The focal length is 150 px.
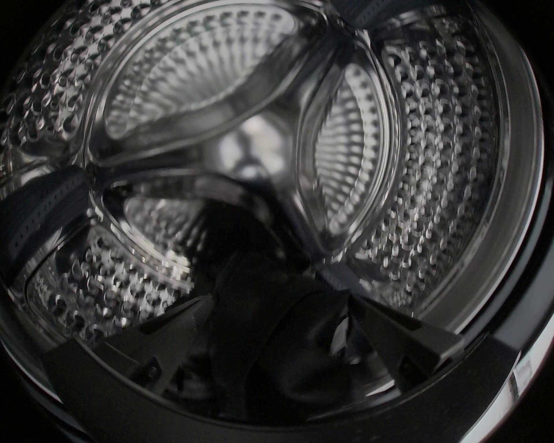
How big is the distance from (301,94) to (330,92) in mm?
47

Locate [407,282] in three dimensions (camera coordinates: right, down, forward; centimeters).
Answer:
(24.3, 11.4, 21.1)

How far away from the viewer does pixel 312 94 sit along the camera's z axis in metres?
0.13

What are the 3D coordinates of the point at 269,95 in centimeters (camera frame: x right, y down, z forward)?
(-0.7, -12.6, 12.3)

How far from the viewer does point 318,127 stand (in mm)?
154

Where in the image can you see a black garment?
[277,352]

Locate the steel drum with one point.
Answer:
[404, 161]

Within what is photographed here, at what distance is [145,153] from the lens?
0.13 m

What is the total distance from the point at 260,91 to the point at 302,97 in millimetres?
44

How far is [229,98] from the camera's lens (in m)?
0.12

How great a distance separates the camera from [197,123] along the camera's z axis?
0.12 m

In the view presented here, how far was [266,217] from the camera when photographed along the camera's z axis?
19.0cm

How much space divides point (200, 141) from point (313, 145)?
0.12m

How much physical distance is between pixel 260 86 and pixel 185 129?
0.287 feet

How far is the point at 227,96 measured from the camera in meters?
0.12

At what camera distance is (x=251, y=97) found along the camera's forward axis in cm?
12.1
